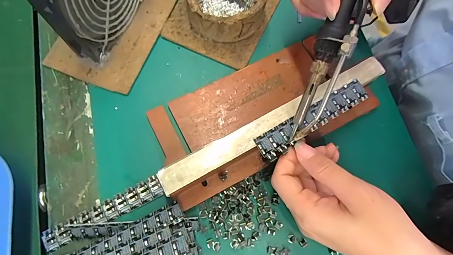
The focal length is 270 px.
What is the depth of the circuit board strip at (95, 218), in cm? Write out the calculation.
Edge pixels: (45, 250), (161, 184)
Actual size ~ 11.8 cm
Size in the image = sqrt((161 - 45)**2 + (250 - 184)**2) = 133 px
Distance from the camera = focal length * actual size / size in the image = 270 * 11.8 / 133 = 24.0 cm
